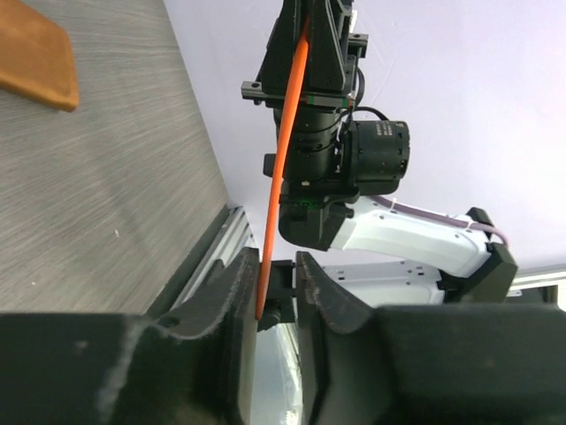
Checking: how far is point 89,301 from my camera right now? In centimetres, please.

32.1

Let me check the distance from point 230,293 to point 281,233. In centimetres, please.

27.3

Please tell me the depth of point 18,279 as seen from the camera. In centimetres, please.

26.0

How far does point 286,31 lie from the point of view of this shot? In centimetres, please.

19.9

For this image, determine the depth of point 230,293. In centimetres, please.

9.5

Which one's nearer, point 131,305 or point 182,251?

point 131,305

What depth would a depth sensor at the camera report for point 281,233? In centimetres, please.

36.8

